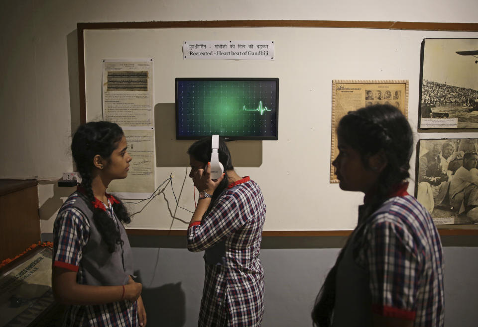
- Determine the length of the white headphone at (215, 159). (Unit: cm)
- 17 centimetres or so.
- need width of the old document on wall at (132, 120)
(Unit: cm)
- That'd be about 25 centimetres.
- Length of the flat screen monitor at (226, 108) (cm)?
- I'd guess 51 centimetres.
- Determine whether the framed newspaper clipping at (361, 99) is narrower than 70 centimetres. (Y/N)
- Y.
- How far do you reckon the flat screen monitor at (226, 108) is from the girl wearing headphones at (226, 240) (cm)?
- Looks like 69 centimetres.
- Please tell me how long the old document on wall at (132, 120) is. (Unit: cm)
- It's about 72 centimetres long.
- How far is the framed newspaper clipping at (361, 99) away from the old document on wall at (132, 120) (cm)?
- approx 119 centimetres
